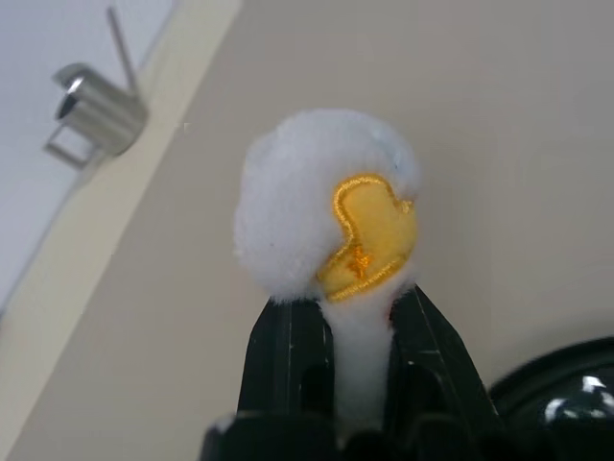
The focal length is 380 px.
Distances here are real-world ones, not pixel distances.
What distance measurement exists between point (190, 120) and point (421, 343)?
1.301 ft

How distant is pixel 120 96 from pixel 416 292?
0.453 metres

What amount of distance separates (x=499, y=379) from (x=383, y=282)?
9.3 centimetres

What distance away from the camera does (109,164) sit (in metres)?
0.493

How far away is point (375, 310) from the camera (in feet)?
0.220

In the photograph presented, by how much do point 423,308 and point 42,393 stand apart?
39.5cm

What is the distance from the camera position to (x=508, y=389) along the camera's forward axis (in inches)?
4.95

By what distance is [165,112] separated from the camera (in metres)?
0.454

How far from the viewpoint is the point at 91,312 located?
0.348 m

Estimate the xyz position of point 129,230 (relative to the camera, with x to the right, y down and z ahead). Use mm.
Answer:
(-177, -1, 376)

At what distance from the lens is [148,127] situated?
464 millimetres

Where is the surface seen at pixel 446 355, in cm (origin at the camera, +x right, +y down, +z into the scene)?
(2.3, 2.0, 6.3)

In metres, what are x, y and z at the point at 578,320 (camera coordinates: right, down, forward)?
(0.093, 0.030, 0.129)

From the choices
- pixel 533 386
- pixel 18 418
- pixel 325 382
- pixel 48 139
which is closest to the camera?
pixel 325 382

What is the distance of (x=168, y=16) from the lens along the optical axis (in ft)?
1.774

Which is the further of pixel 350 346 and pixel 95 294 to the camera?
pixel 95 294

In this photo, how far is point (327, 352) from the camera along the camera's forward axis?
6.1cm

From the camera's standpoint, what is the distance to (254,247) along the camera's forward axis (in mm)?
71

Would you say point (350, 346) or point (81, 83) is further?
point (81, 83)

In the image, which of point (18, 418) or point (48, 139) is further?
point (48, 139)

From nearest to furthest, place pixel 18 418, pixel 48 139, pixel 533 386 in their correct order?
pixel 533 386
pixel 18 418
pixel 48 139
